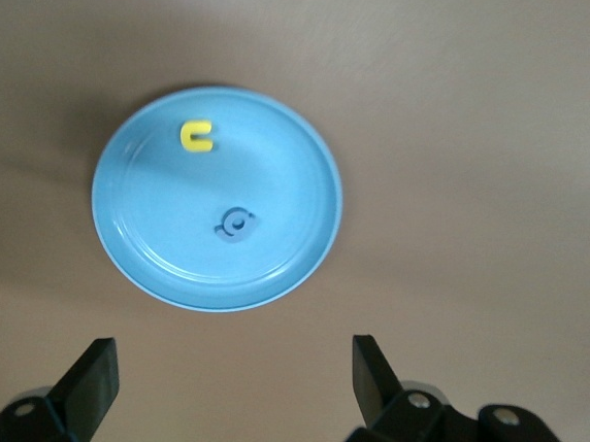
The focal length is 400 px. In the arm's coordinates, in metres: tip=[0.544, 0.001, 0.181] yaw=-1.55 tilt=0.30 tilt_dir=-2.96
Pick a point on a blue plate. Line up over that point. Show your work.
Blue plate: pixel (217, 194)
Spot straight below the gripper: (235, 180)
Gap right in the picture ~ -0.015 m
Gap up in the picture ~ -0.012 m
Picture right, in the arm's axes = (cos(yaw), sin(yaw)) = (cos(-1.55), sin(-1.55)) = (0.021, -1.000)
Picture up, in the arm's axes = (-sin(yaw), cos(yaw)) = (1.000, 0.021)
Move = gap right * picture right + gap up * picture up = -0.015 * (0.021, -1.000) + (-0.012) * (1.000, 0.021) = (-0.012, 0.015) m
Goal = tip + move = (0.544, 0.001) + (-0.012, 0.015) = (0.532, 0.016) m
Length of the move = sqrt((-0.012)**2 + 0.015**2) = 0.019 m
Lined up before moving (within 0.02 m)? 0.019 < 0.02, so yes
